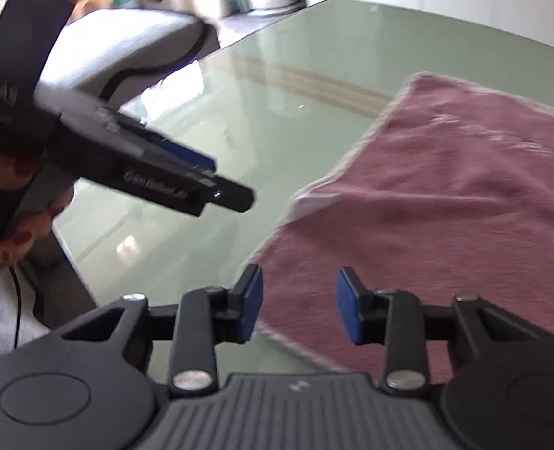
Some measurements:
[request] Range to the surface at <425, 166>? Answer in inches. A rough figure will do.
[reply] 12 inches
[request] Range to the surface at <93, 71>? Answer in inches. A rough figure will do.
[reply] 32 inches
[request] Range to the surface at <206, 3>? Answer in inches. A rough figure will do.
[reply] 88 inches
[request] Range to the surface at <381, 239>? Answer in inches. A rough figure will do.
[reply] 10 inches
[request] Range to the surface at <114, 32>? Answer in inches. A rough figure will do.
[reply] 39 inches
